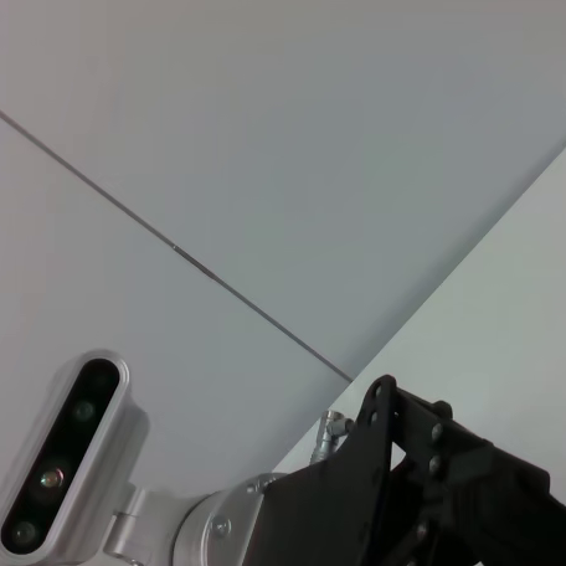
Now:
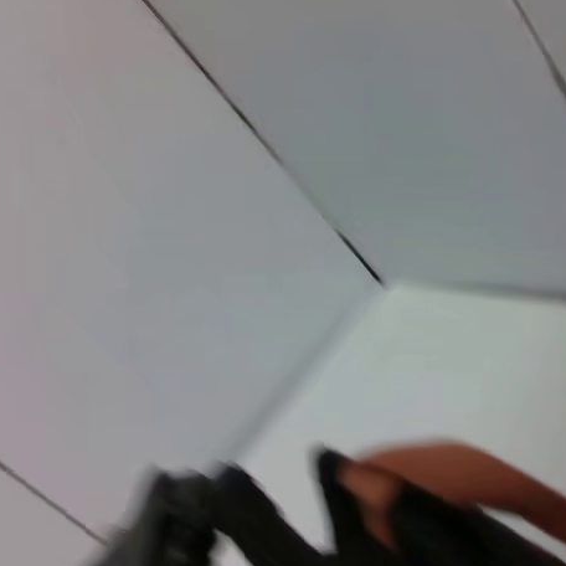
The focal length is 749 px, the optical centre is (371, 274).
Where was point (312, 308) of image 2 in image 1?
[547, 104]
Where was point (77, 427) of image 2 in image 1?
[286, 237]
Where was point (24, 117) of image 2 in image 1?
out of view
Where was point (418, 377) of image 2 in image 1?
out of view
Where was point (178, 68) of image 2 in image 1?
out of view
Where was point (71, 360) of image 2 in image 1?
[277, 164]
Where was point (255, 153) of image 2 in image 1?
out of view
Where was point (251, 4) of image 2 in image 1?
out of view
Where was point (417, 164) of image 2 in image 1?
out of view
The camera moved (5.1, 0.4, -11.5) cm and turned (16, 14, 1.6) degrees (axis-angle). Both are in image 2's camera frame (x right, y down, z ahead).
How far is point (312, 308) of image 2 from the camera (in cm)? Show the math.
In image 1: (547, 104)
Lens distortion: small
Corrected for the turn = (547, 104) rotated by (-16, -14, -1.6) degrees = (356, 317)
Shift in x = 356 − 312 = 44 px
Pixels from centre = 356 − 371 = -15 px
Depth = (focal length × move right − pixels from centre × move ahead) ÷ shift = (749 × 5.1 − (-15) × (-11.5)) ÷ 44 = (3819.9 − 172.5) ÷ 44 = 3647.4 ÷ 44 = 82.9 cm
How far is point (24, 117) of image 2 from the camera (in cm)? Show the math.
In image 1: out of view, so can't triangulate
Estimated depth ≈ 65.6 cm
